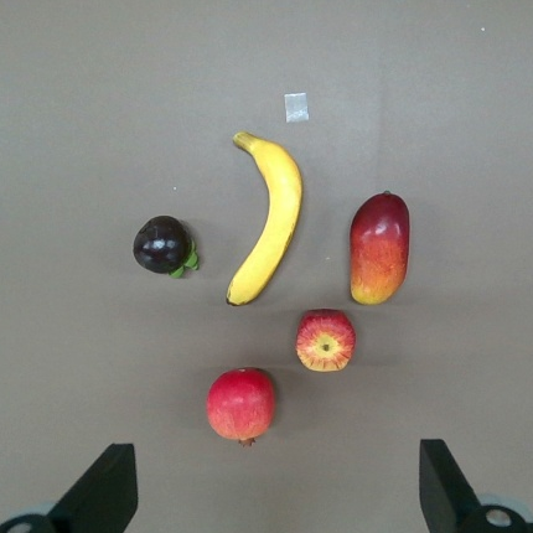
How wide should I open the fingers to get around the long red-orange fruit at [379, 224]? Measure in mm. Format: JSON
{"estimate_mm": 60}
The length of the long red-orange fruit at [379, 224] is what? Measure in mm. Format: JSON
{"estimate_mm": 116}
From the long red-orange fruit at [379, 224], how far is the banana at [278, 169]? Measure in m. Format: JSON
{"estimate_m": 0.122}
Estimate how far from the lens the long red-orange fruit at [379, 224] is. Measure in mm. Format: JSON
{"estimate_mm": 489}
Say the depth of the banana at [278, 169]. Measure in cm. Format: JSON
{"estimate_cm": 50.7}
